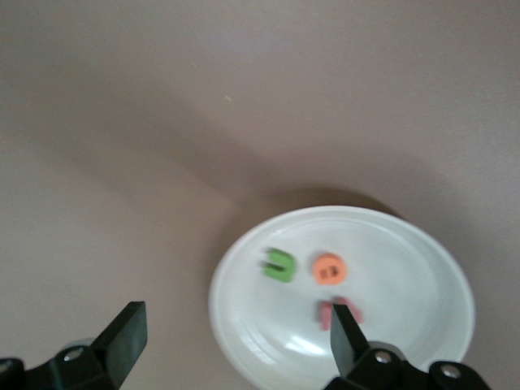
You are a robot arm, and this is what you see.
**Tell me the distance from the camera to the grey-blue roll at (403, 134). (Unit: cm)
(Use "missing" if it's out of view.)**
missing

